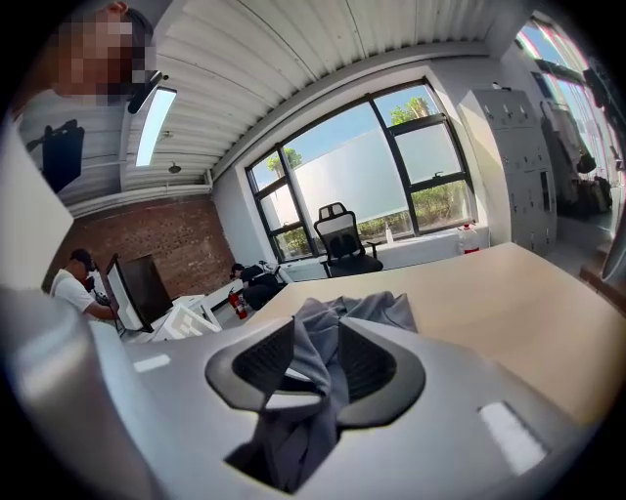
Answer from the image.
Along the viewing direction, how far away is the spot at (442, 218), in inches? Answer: about 64.9 in
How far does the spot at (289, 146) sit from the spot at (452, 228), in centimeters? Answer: about 282.4 cm
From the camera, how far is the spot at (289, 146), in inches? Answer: about 87.8 in
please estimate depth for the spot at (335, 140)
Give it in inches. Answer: about 75.6 in
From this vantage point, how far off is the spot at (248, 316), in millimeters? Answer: about 1972 mm
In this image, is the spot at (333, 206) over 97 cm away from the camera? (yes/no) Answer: yes
